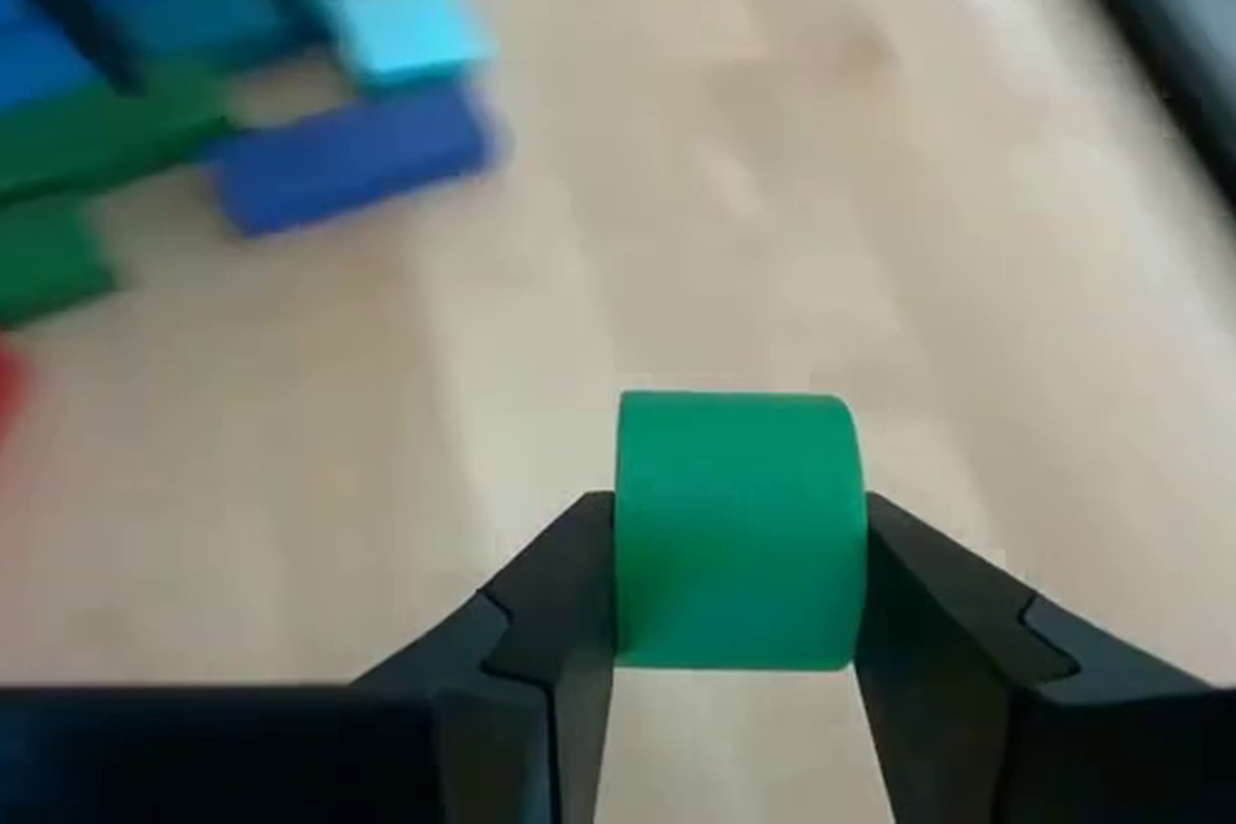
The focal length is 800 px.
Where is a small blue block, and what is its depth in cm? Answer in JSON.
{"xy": [312, 170], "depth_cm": 21.1}
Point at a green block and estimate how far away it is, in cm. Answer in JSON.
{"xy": [77, 141], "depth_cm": 20.0}
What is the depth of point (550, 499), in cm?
20.4
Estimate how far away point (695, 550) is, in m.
0.09
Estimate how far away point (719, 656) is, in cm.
9.4
